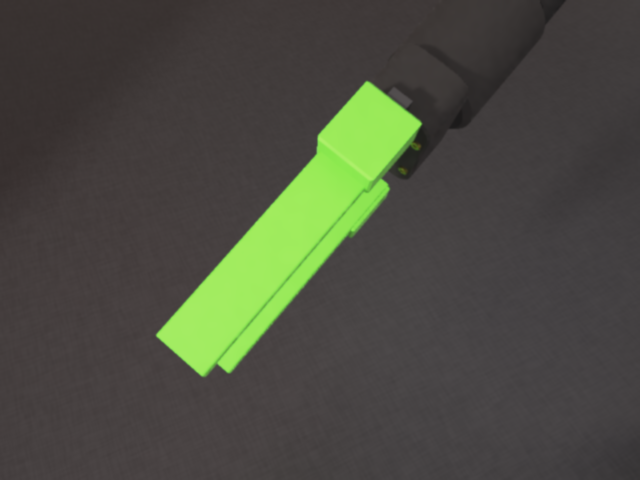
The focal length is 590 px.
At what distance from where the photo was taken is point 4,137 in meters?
0.753

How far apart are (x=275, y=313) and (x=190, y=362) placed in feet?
0.266

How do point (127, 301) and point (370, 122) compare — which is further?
point (127, 301)

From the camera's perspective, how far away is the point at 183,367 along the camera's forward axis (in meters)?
0.561

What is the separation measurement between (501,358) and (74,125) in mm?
603

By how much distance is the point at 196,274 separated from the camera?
63.0cm

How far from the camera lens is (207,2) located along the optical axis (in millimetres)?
988

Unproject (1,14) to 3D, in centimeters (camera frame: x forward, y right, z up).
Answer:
(93.5, -50.8, 35.9)

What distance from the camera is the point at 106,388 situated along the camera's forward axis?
1.783 ft

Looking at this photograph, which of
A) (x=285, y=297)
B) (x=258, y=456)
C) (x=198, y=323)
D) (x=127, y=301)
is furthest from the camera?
(x=127, y=301)

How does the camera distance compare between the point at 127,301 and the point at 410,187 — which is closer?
the point at 127,301

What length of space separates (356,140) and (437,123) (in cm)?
4.4

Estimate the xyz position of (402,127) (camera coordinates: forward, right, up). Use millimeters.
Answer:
(221, 31, 42)

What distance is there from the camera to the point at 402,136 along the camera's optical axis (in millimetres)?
221

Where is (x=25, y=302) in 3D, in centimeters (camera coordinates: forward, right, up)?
(59.8, -30.0, -6.4)

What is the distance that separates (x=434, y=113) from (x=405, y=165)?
46 millimetres

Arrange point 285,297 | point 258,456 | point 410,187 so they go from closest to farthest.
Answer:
1. point 285,297
2. point 258,456
3. point 410,187

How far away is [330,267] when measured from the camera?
0.645 metres

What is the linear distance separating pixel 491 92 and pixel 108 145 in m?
0.597

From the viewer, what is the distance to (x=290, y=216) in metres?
0.225

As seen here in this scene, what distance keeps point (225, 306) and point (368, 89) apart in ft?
0.322

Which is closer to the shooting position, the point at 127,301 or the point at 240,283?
the point at 240,283

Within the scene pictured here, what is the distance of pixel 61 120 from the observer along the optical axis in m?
0.779
